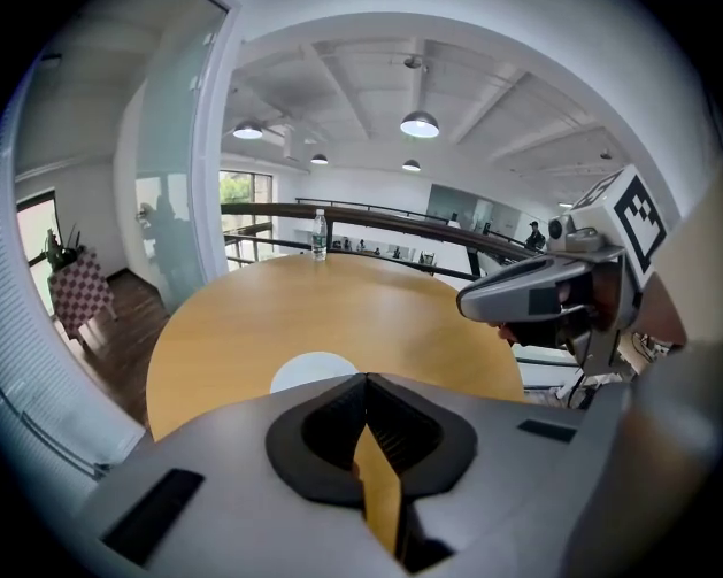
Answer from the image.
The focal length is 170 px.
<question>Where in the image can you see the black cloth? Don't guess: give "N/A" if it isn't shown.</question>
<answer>N/A</answer>
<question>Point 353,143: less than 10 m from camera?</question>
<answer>Yep.</answer>
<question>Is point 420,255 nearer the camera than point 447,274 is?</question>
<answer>Nope.</answer>
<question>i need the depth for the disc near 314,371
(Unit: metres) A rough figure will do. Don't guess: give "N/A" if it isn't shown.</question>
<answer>Its depth is about 0.3 m.</answer>
